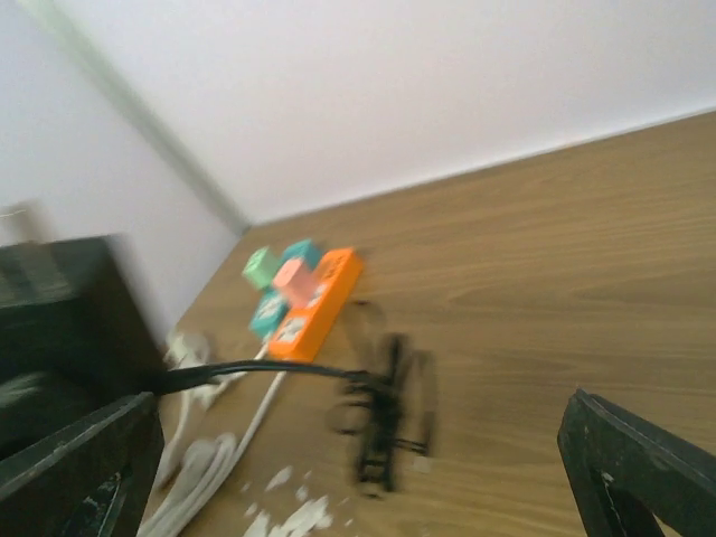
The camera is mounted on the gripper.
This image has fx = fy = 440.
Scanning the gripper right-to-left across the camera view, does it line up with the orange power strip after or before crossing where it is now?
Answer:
after
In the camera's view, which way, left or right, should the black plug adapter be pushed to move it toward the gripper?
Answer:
right
